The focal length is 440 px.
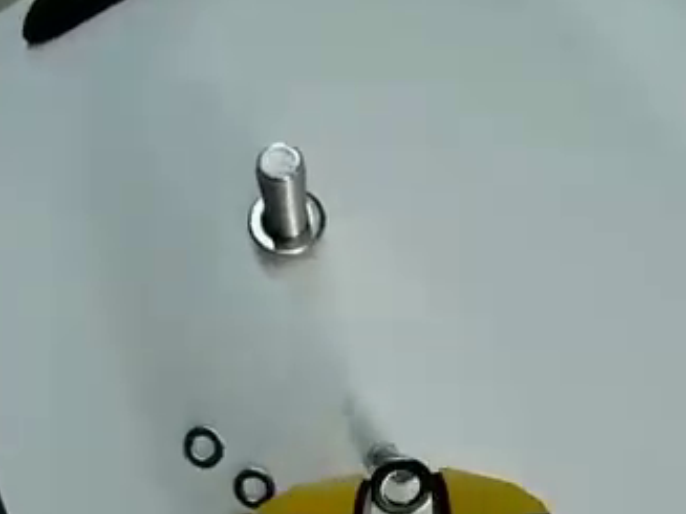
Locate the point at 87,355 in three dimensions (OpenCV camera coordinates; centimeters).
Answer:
(-13.5, 4.9, 20.0)

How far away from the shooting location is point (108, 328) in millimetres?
206

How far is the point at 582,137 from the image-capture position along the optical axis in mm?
269

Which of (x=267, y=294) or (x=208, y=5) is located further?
(x=208, y=5)

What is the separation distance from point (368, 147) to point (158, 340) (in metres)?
0.157

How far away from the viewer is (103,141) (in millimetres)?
250

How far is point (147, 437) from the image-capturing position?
187mm

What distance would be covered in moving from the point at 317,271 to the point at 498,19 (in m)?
0.262

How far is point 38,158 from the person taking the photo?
245 mm

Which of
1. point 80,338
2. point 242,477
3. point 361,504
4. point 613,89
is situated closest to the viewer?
point 361,504

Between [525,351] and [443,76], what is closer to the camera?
[525,351]

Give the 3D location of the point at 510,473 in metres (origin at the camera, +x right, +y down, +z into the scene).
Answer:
(0.081, 0.106, 0.187)

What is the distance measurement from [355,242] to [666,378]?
0.203 m

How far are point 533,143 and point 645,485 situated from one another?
0.223m

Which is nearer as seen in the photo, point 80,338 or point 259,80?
point 80,338

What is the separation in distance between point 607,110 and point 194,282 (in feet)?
1.019

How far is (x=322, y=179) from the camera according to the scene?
0.243 metres

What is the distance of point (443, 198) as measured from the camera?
24.2 cm

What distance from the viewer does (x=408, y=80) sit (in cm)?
27.6

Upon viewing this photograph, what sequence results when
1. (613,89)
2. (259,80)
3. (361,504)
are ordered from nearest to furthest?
(361,504) < (259,80) < (613,89)

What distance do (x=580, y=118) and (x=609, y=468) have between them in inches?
9.24

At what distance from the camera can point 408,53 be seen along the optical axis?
0.942 ft

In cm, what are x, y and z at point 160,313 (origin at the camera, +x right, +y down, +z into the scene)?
(-9.3, 2.8, 21.1)
